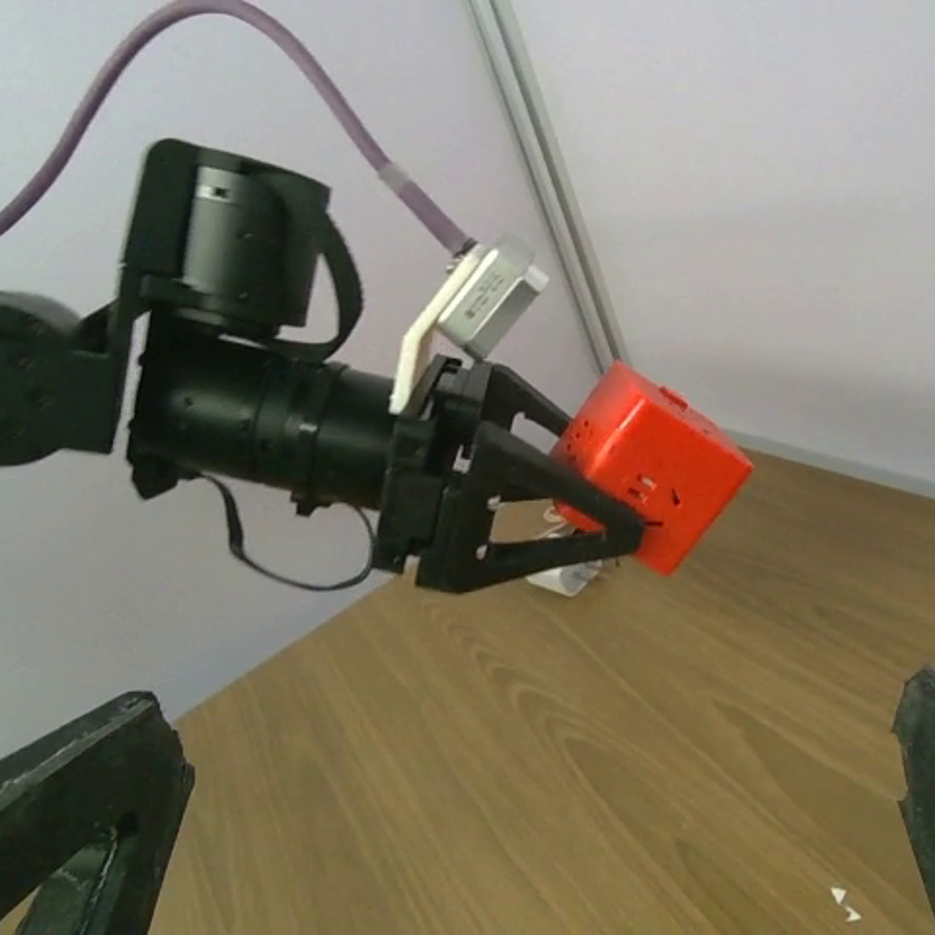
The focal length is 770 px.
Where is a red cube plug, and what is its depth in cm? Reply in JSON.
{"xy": [635, 439], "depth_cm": 28.9}
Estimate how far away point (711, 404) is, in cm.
71.8
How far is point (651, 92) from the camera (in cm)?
56.3
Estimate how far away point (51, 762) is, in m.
0.071
